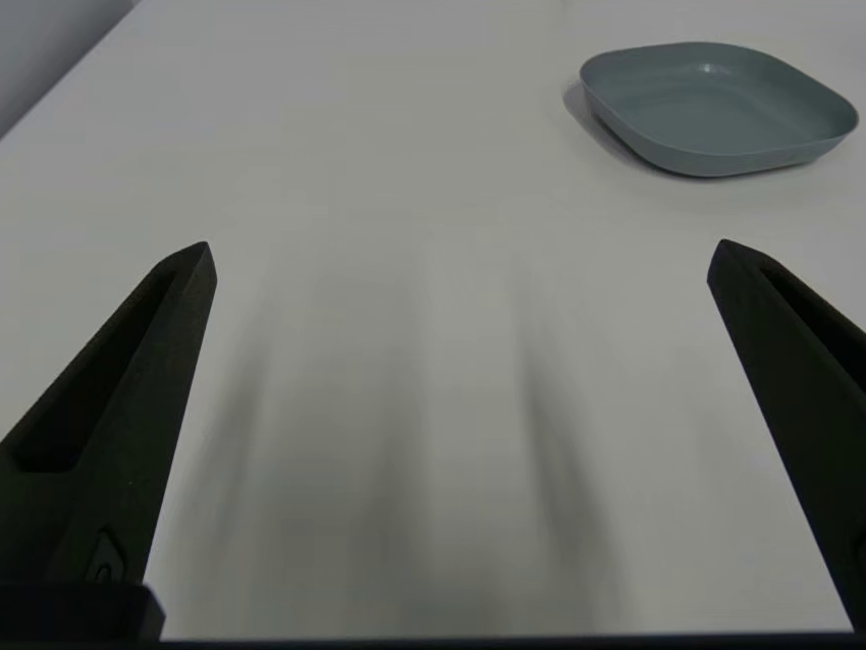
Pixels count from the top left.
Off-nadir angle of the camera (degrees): 45 deg
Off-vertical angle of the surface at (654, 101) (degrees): 87 deg
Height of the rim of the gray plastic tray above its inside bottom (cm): 1.8 cm
